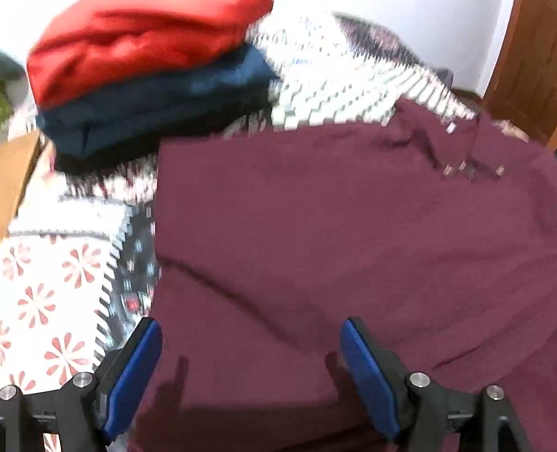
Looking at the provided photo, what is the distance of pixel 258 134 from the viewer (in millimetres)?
263

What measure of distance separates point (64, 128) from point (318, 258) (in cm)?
25.0

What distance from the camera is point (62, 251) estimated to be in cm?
19.0

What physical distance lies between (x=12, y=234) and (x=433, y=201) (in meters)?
0.399

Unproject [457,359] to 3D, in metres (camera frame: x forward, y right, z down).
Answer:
(0.123, 0.101, 0.070)

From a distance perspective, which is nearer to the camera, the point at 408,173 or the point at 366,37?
the point at 408,173

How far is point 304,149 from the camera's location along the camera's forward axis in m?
0.255

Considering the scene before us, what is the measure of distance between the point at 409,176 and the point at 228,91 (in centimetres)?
18.5

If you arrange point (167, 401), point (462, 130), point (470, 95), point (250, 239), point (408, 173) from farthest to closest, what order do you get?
point (470, 95) → point (462, 130) → point (408, 173) → point (250, 239) → point (167, 401)

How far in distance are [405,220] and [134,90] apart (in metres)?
0.247

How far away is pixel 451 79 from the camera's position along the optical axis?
50.91 inches

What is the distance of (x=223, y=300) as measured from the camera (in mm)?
161

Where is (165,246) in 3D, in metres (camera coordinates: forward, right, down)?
(0.181, -0.075, 0.013)

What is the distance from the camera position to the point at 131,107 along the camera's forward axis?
218 mm

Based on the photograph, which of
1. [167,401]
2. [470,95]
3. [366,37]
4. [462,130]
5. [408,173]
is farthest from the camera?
[470,95]

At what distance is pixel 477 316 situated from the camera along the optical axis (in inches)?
5.80

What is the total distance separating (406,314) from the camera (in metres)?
0.149

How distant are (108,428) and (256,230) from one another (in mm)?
149

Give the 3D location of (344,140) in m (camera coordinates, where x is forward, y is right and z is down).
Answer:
(0.271, 0.066, -0.085)

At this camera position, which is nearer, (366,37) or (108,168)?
(108,168)

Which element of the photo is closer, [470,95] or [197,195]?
[197,195]

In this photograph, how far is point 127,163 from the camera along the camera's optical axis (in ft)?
0.908

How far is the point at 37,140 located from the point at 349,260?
2.432 feet
